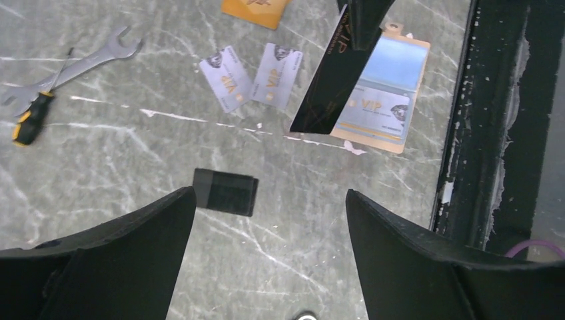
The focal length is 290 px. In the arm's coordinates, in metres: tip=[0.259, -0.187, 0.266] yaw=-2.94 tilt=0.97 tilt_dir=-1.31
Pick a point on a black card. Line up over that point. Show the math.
Black card: pixel (226, 190)
Where the gripper would land: (293, 189)
Error right in the image: about -0.094 m
Error up in the image: about -0.003 m
Image right, in the arm's axes = (cos(yaw), sin(yaw)) = (cos(-2.94), sin(-2.94)) = (-0.980, -0.200)
Image up, in the arm's axes = (-sin(yaw), cos(yaw)) = (0.200, -0.980)
Move = error right * image right + error up * image up = -0.094 * (-0.980, -0.200) + (-0.003) * (0.200, -0.980) = (0.092, 0.022) m
New position = tip + move = (0.259, -0.187) + (0.092, 0.022) = (0.351, -0.165) m
Distance to move = sqrt(0.092^2 + 0.022^2) = 0.095 m
Already lined up (within 0.02 m)? 0.095 >= 0.02, so no
